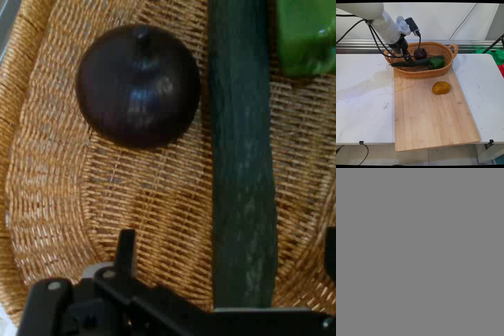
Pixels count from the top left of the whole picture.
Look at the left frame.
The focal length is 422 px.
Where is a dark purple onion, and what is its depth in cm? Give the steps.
Pixel: (137, 85)
Opposite edges: (76, 86), (199, 86)
Apparent size = 199 - 76 = 123 px
True size ≈ 7.9 cm
Distance from the camera = focal length * true size / apparent size = 422 * 7.9 / 123 = 27.1 cm
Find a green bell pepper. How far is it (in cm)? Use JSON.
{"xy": [324, 35], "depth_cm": 23.2}
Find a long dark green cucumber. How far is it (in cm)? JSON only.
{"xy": [242, 175], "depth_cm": 24.1}
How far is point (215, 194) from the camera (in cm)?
24.7
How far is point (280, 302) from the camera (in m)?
0.273
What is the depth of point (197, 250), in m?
0.297
